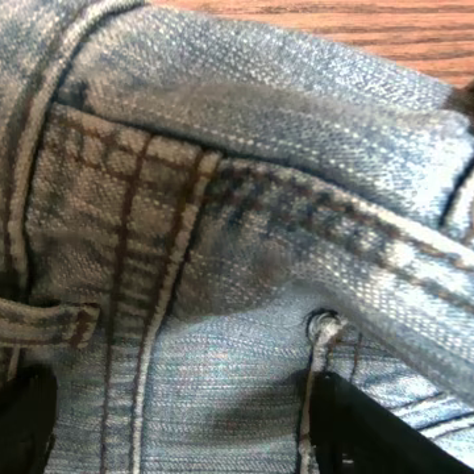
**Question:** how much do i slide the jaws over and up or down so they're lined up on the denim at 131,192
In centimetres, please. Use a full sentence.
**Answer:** Before approaching the denim at 131,192, the arm must first move 1.0 cm to the left and 4.4 cm up.

